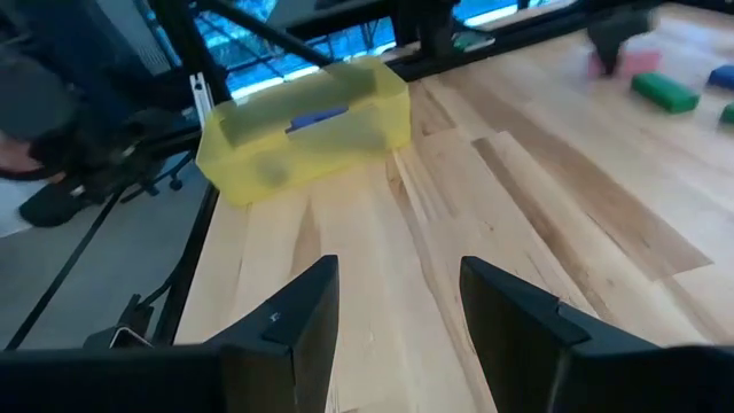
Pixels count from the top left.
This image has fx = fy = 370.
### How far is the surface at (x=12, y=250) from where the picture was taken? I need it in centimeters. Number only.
232.7

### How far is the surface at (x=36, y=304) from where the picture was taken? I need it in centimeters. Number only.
183.2

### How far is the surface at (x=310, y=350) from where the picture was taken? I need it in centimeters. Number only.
7.0

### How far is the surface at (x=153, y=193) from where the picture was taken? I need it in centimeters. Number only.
243.3

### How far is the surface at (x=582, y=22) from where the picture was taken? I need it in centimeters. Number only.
59.0

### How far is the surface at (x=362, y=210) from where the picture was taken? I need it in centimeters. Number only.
38.0

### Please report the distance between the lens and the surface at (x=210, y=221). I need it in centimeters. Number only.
43.4

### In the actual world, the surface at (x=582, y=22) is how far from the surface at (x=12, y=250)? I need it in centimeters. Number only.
319.4

